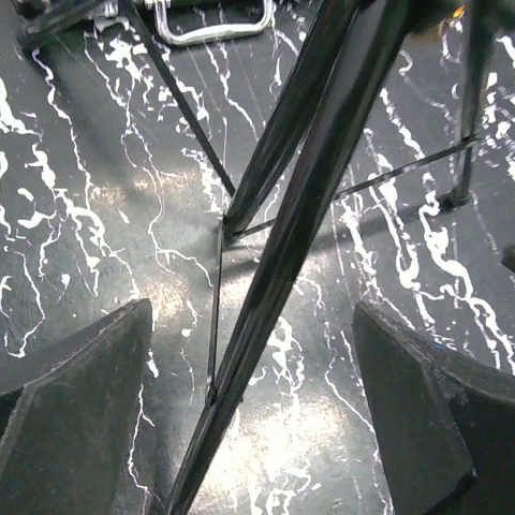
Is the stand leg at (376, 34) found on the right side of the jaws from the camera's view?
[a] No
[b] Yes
[b] Yes

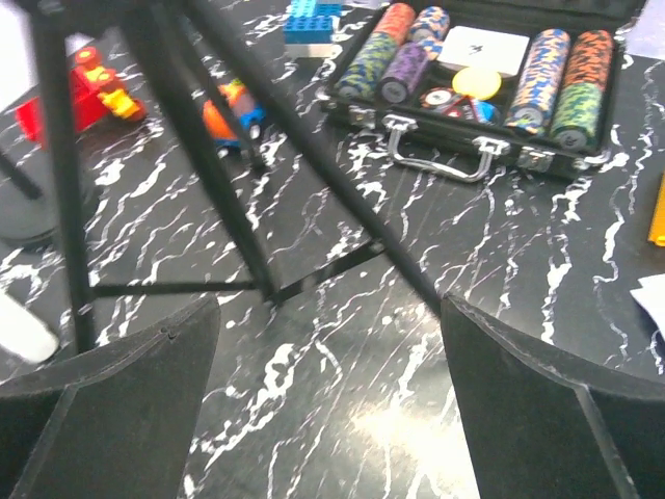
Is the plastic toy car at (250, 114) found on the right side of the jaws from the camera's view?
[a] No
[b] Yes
[a] No

